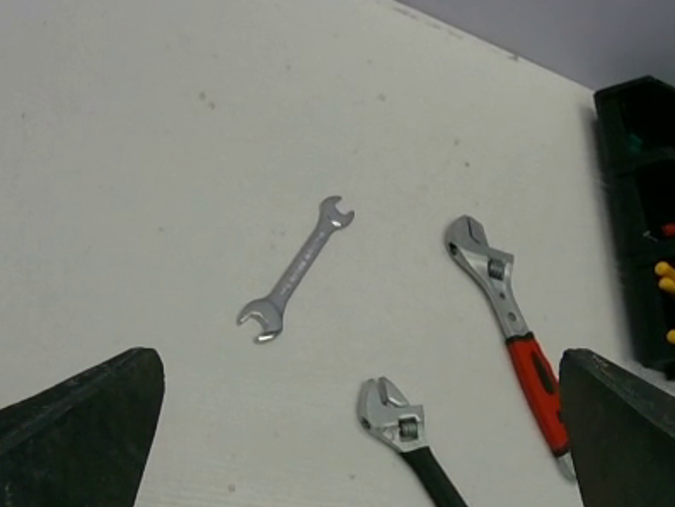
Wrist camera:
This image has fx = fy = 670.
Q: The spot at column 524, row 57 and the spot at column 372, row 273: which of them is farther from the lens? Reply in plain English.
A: Between the spot at column 524, row 57 and the spot at column 372, row 273, the more distant from the lens is the spot at column 524, row 57.
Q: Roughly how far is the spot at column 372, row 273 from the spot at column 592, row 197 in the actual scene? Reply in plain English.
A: The spot at column 372, row 273 and the spot at column 592, row 197 are 329mm apart.
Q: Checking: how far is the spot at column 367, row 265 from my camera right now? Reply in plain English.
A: In camera coordinates, the spot at column 367, row 265 has a depth of 552mm.
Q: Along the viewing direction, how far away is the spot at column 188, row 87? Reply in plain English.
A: The distance from the camera to the spot at column 188, row 87 is 564mm.
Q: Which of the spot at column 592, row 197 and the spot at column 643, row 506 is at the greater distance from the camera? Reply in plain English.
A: Of the spot at column 592, row 197 and the spot at column 643, row 506, the more distant from the viewpoint is the spot at column 592, row 197.
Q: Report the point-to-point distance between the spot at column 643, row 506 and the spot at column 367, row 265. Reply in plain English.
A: The 3D distance between the spot at column 643, row 506 and the spot at column 367, row 265 comes to 455mm.
